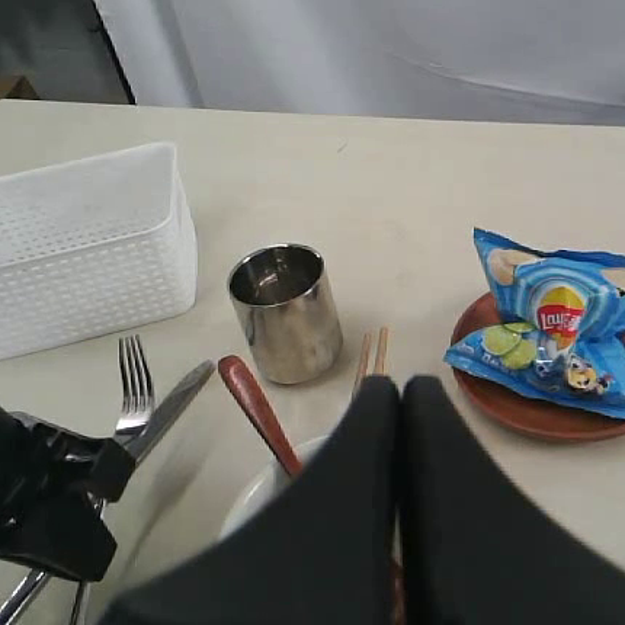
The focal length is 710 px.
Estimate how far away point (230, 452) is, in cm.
46.8
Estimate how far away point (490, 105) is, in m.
1.059
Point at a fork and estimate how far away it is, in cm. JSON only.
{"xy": [127, 425], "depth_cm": 49.1}
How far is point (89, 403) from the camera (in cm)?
52.3
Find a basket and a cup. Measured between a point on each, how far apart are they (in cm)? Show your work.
Basket: at (74, 250), depth ≈ 53.3 cm
Cup: at (278, 287), depth ≈ 52.2 cm
Offset in the image plane ≈ 15.4 cm
Depth offset = 53.3 - 52.2 = 1.1 cm
Straight-line distance = sqrt(offset in the image plane^2 + depth offset^2) = sqrt(15.4^2 + 1.1^2) = 15.4 cm
